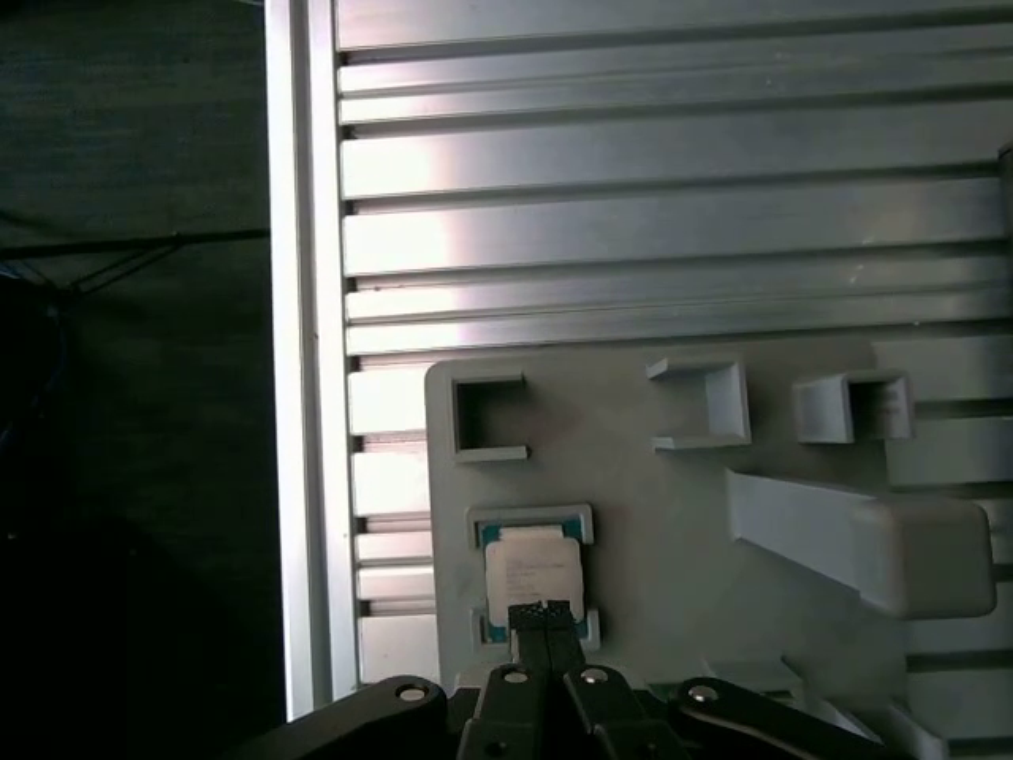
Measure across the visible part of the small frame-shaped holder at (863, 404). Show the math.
Actual size ≈ 4.9 cm
Edge pixels: (793, 406), (912, 406)
Apparent size = 912 − 793 = 119 px
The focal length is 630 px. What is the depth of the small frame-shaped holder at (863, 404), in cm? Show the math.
Distance = focal length × actual size / apparent size = 630 × 4.9 / 119 = 25.9 cm
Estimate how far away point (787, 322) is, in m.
0.308
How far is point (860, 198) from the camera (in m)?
0.312
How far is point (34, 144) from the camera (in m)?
1.232
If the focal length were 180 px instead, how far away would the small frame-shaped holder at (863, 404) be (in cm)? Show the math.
Distance = focal length × actual size / apparent size = 180 × 4.9 / 119 = 7.4 cm
